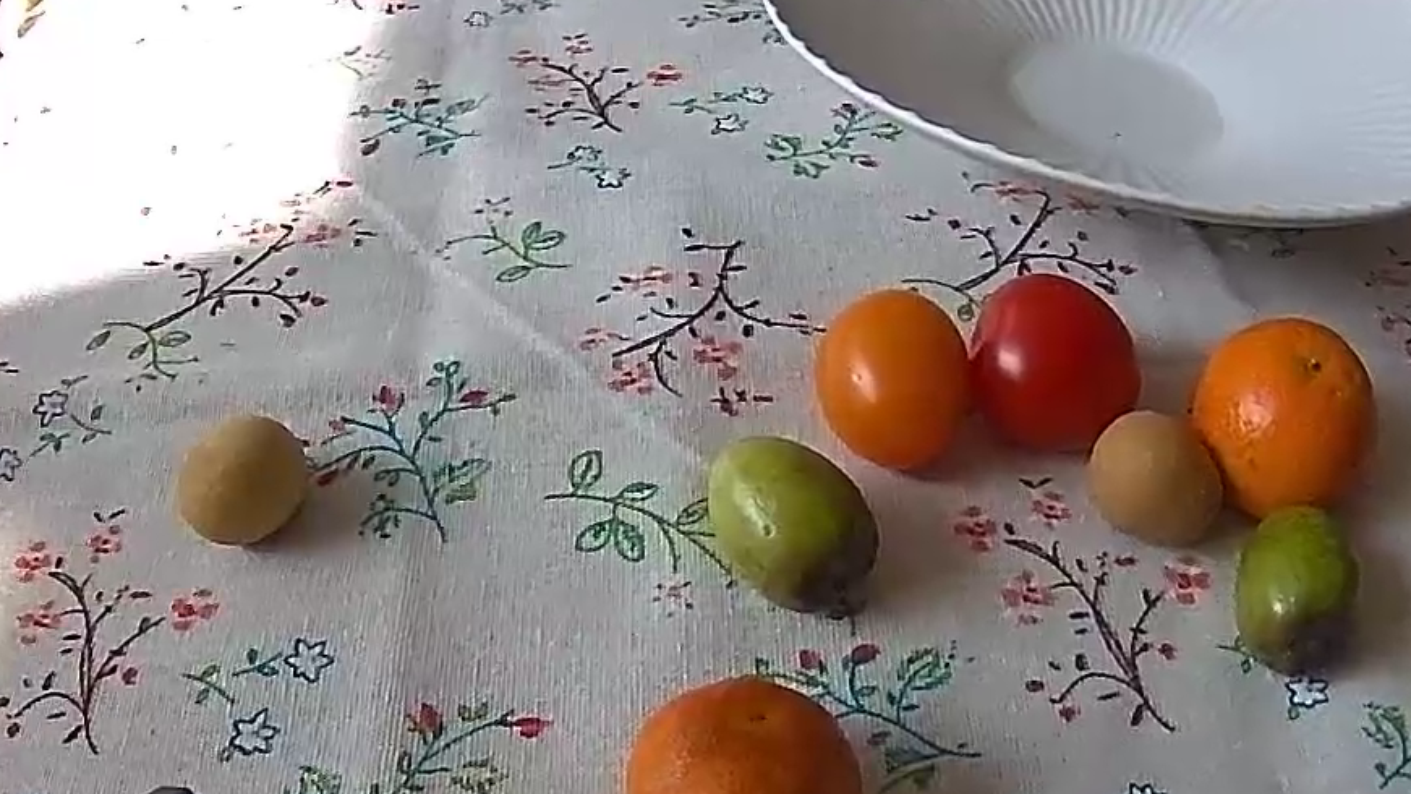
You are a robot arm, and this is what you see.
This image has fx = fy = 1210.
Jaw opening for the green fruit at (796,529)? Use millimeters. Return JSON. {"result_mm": 33}
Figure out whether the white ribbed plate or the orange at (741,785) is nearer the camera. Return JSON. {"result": "orange"}
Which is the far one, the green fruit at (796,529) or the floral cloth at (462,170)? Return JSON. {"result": "floral cloth"}
